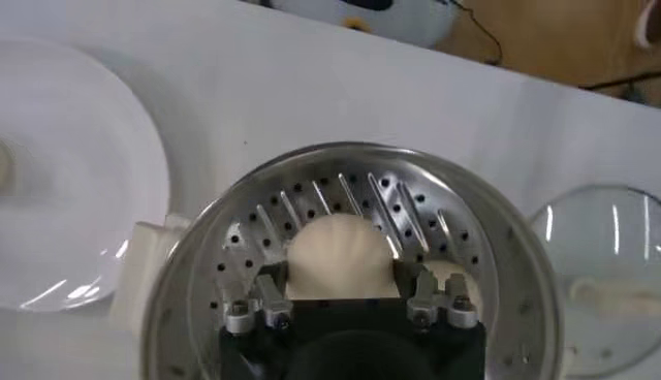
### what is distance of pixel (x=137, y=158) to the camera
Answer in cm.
40.6 centimetres

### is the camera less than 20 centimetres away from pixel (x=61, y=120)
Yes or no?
no

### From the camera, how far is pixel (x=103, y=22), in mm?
392 millimetres

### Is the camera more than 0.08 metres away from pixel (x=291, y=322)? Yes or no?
yes

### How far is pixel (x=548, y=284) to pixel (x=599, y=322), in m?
0.358 metres

